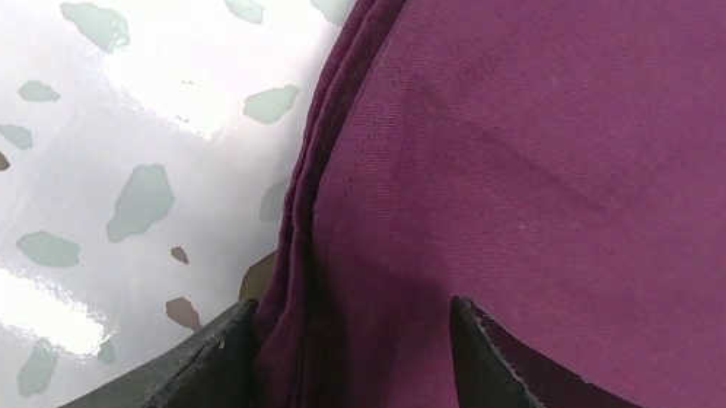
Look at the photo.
Input: Operator question: is the cloth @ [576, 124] on the right of the gripper?
Output: Yep
Input: tcp to the cloth along the approach axis, how far
A rough figure will do. Tell me briefly.
Output: 5 centimetres from the fingertips.
